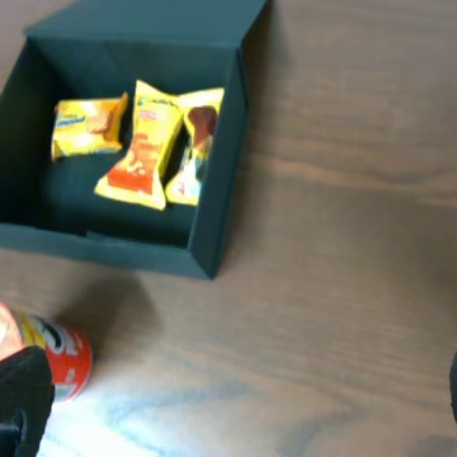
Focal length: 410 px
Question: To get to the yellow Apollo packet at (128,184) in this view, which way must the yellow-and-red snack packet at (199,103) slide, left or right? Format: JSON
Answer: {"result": "left"}

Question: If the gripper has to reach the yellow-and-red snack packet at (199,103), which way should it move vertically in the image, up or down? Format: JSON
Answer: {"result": "up"}

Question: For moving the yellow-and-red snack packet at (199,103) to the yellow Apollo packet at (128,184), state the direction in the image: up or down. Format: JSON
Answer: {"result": "down"}

